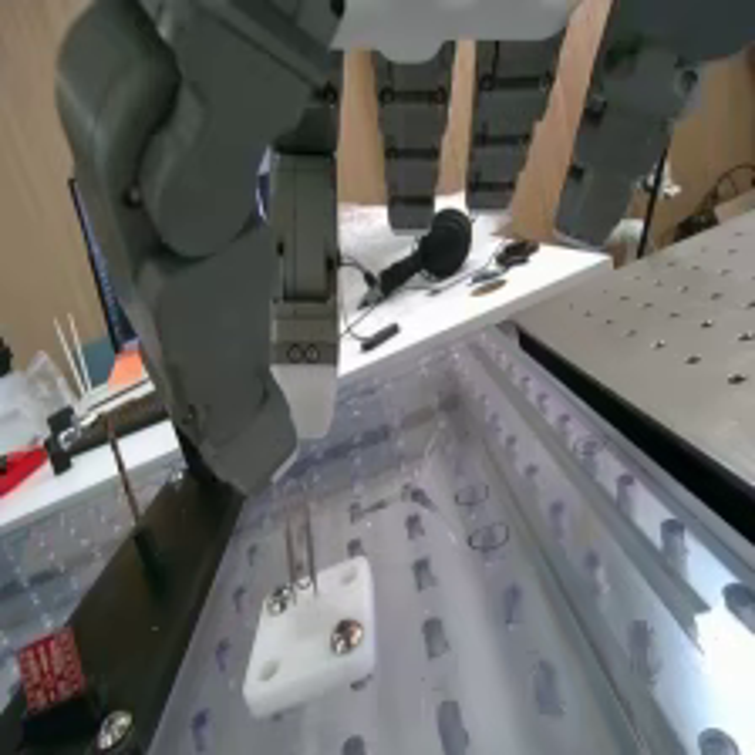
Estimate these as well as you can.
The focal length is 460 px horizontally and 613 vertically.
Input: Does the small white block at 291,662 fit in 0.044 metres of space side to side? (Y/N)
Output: Y
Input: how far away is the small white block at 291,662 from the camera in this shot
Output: 0.137 metres
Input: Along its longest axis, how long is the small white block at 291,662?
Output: 0.039 metres
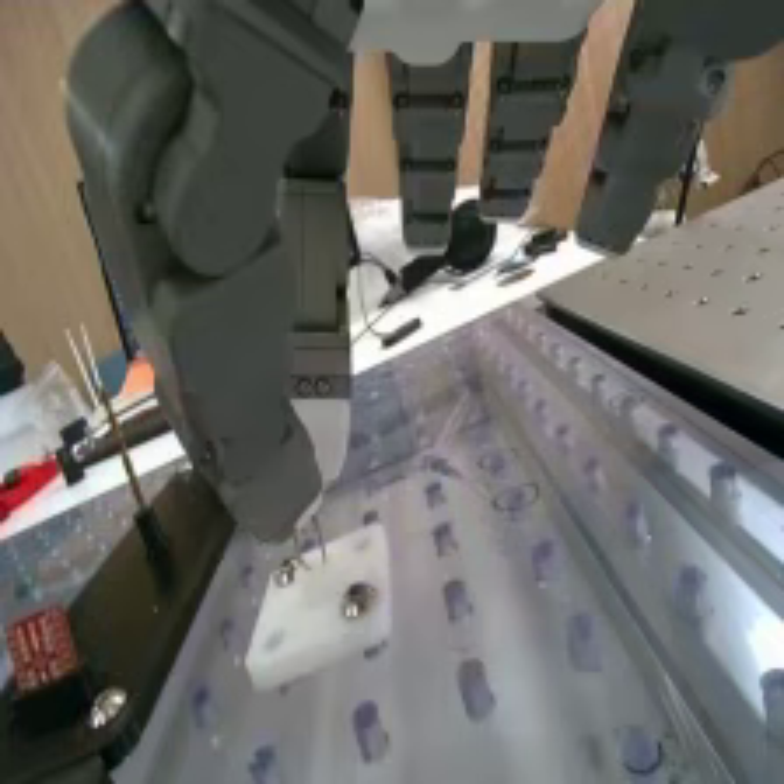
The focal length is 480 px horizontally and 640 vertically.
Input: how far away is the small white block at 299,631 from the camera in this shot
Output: 0.129 metres
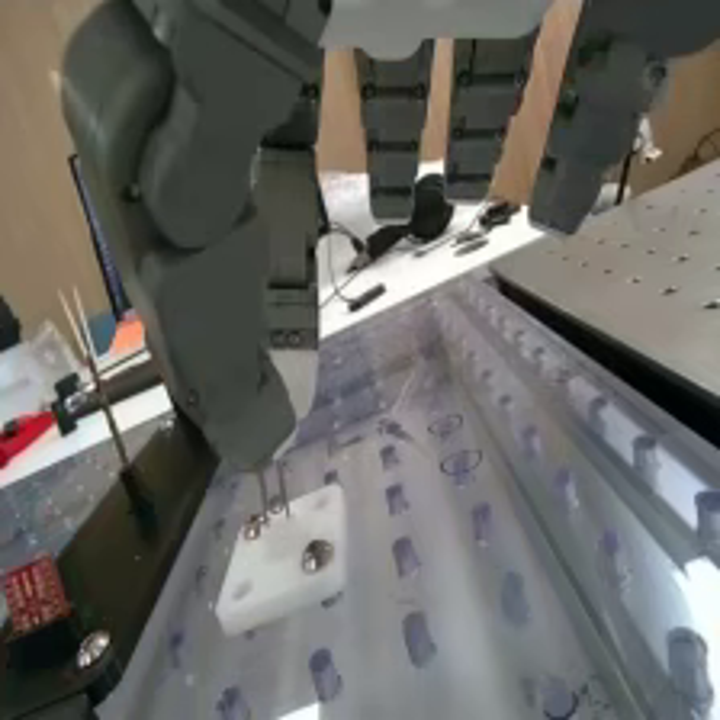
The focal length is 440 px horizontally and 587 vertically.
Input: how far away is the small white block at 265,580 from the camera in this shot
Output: 0.133 metres
